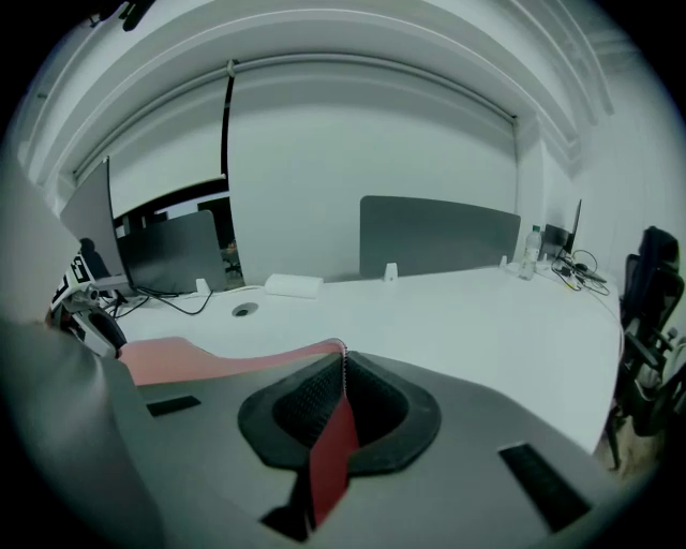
1. Estimate depth: the spot at (287, 335). Give it in inches.
11.2
2. How far do you reckon the spot at (301, 158) is from the spot at (489, 232)? Give it in inches.
32.4
3. which is nearer, the spot at (219, 285) or the spot at (406, 152)
spot at (219, 285)
4. What's the camera depth reading for the spot at (492, 231)? Give it in inches.
20.1
